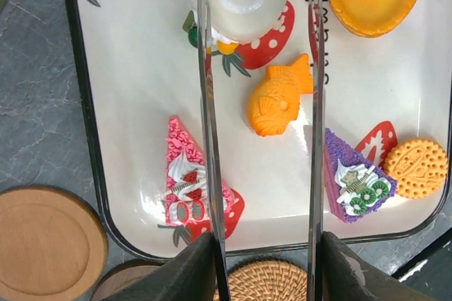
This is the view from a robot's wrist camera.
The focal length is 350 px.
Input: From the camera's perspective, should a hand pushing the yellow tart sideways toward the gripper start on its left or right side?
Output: Right
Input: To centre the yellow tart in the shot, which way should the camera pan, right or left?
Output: Right
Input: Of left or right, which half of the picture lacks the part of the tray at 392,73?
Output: Left
